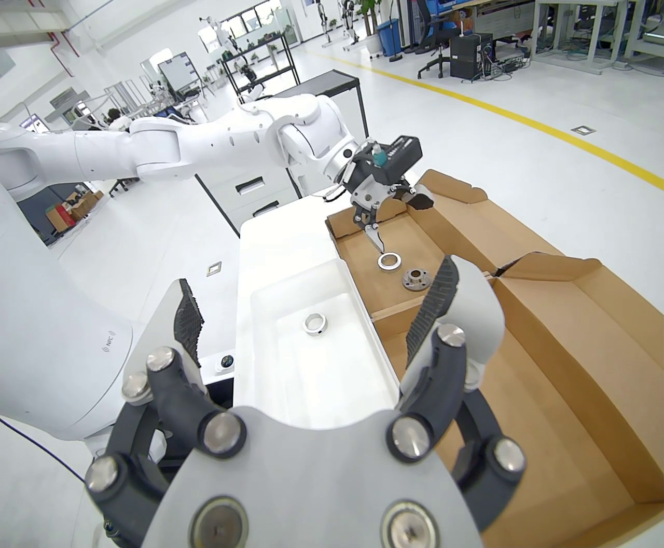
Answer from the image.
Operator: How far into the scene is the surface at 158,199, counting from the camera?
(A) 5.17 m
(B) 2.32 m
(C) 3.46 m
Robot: (C)
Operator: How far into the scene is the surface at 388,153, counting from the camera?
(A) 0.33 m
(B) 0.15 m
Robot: (A)
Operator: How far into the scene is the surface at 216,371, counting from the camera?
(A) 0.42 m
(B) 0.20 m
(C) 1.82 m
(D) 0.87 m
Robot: (D)
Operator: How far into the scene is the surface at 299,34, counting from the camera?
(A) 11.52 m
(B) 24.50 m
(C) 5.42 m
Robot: (C)
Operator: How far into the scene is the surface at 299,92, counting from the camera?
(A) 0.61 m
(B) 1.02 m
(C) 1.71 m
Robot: (B)
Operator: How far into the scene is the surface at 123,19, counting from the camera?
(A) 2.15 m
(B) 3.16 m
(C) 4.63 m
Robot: (C)
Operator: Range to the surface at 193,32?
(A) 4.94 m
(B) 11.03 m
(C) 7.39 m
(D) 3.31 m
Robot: (A)
